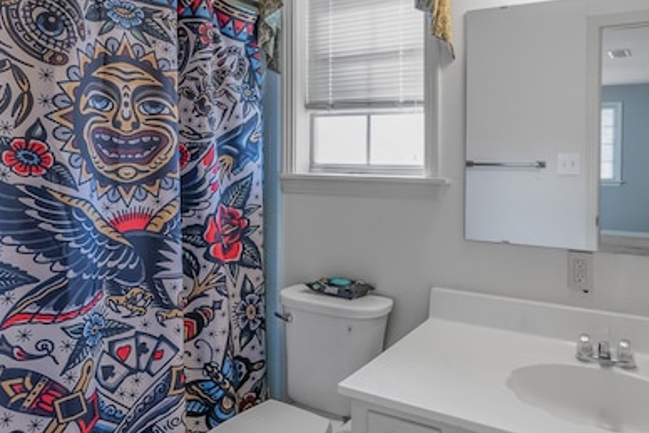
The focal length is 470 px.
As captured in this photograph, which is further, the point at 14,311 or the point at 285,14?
the point at 285,14

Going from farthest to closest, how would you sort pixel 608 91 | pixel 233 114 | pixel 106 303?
pixel 233 114
pixel 106 303
pixel 608 91

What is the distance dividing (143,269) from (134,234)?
0.37 feet

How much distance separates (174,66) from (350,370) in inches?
45.9

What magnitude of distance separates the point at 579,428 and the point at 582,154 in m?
0.76

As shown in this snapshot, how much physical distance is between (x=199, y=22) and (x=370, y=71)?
62cm

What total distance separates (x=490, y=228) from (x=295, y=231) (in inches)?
31.2

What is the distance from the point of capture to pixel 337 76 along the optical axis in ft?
6.04

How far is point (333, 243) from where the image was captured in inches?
71.7

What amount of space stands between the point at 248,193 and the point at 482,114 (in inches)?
36.6

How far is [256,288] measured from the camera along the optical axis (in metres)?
1.94

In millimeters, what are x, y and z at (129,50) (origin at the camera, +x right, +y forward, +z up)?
(-574, 1465, 504)

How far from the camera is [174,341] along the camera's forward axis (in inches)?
63.2

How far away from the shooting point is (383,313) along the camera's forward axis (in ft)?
5.27

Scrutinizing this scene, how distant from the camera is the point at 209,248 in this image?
171 cm

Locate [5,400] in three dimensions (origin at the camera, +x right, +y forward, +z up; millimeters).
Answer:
(-759, 1309, -438)

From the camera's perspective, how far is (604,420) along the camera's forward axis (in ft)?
3.78

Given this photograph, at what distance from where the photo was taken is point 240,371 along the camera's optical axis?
1.92m

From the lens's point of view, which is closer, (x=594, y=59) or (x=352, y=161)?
(x=594, y=59)

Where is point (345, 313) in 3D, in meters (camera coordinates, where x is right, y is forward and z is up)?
(0.08, 1.62, -0.32)

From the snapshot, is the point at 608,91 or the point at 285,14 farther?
the point at 285,14

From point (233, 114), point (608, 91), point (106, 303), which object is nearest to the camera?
point (608, 91)

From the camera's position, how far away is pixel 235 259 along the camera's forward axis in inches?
72.9
